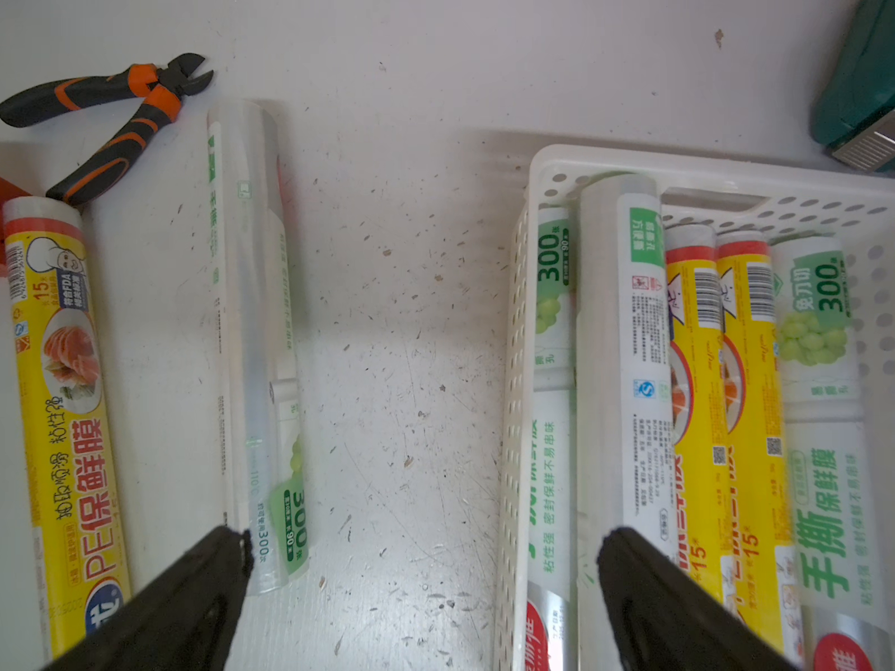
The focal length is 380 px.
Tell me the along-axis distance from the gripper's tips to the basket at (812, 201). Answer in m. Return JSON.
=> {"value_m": 0.18}
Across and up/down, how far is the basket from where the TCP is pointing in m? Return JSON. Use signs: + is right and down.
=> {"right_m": 0.25, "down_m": -0.05}
